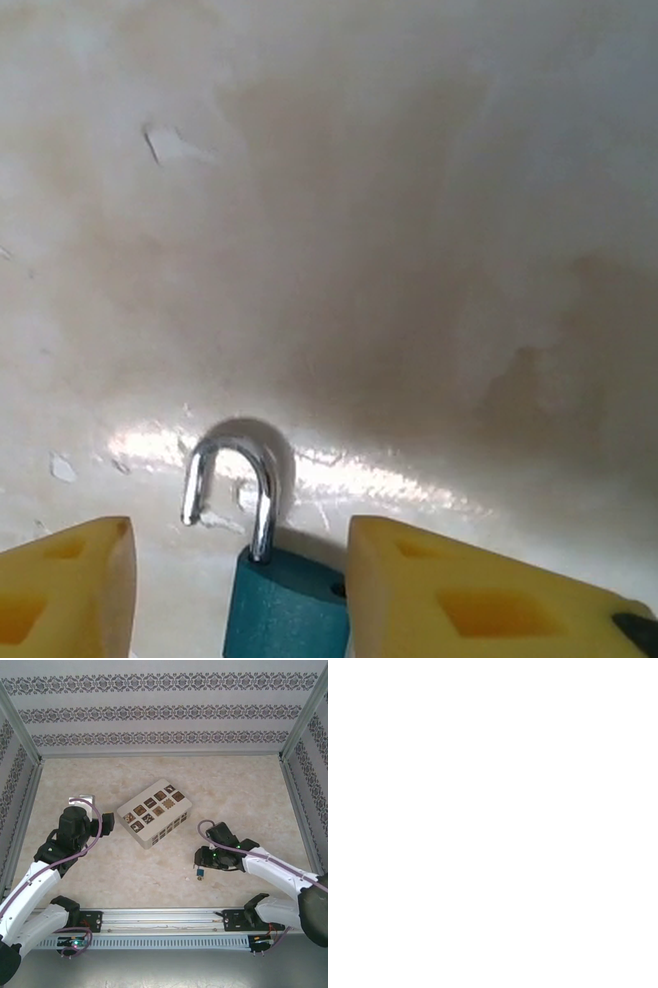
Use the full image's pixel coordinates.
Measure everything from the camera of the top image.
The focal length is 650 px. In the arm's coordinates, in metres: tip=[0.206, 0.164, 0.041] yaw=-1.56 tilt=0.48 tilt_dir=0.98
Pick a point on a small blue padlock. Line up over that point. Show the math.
Small blue padlock: at (287, 623)
Going straight down, the gripper lands at: (311, 456)
Offset right in the picture ≈ -0.001 m
Offset up in the picture ≈ -0.029 m
Picture right, in the arm's axes = (cos(yaw), sin(yaw)) = (cos(-1.56), sin(-1.56)) = (0.011, -1.000)
Picture up, in the arm's axes = (-sin(yaw), cos(yaw)) = (1.000, 0.011)
Move = offset right × picture right + offset up × picture up = -0.001 × (0.011, -1.000) + (-0.029) × (1.000, 0.011) = (-0.029, 0.001) m
Goal = tip + move = (0.206, 0.164) + (-0.029, 0.001) = (0.177, 0.165) m
Length of the move = √((-0.029)² + 0.001²) = 0.029 m
Lined up before the move (within 0.02 m)? 0.029 ≥ 0.02, so no
